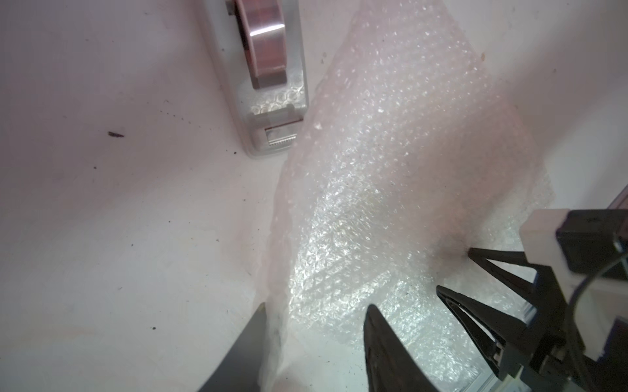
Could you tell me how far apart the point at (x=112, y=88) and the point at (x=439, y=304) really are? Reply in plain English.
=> Estimated: 35.7 cm.
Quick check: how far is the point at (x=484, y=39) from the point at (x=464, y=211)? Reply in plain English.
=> Estimated: 17.2 cm.
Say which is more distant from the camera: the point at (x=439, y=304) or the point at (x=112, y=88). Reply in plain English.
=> The point at (x=439, y=304) is the farther one.
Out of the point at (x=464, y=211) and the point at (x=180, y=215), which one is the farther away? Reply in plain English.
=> The farther one is the point at (x=464, y=211).
